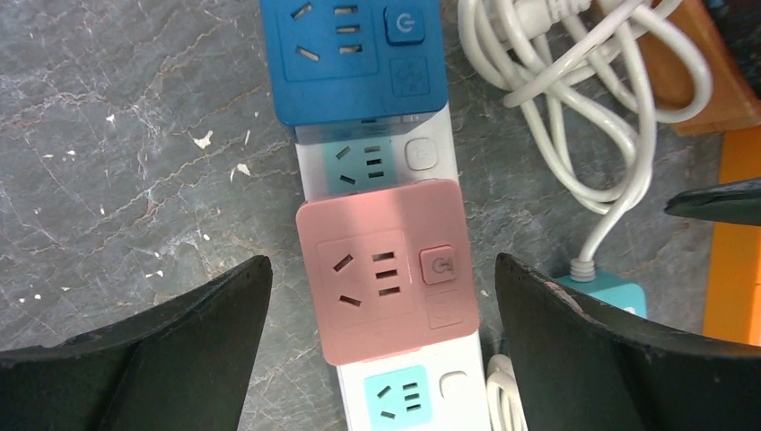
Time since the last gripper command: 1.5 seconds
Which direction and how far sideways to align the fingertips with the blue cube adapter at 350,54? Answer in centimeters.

left: 1.0 centimetres

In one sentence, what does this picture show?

It shows black gripper fingers on either side of a pink socket block, with other socket blocks and white cables on a grey veined surface.

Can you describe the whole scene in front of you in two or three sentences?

A pink socket block sits between my two black gripper fingers, in line with a blue socket block and white pieces with teal socket panels. They are on a dark grey surface with a veined, stone-like pattern. Bundled white cables lie to the right, near some orange and brown objects at the edge.

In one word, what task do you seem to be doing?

Grasping

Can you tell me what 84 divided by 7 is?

It is 12

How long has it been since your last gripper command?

It has been 1.5 seconds since my last gripper command.

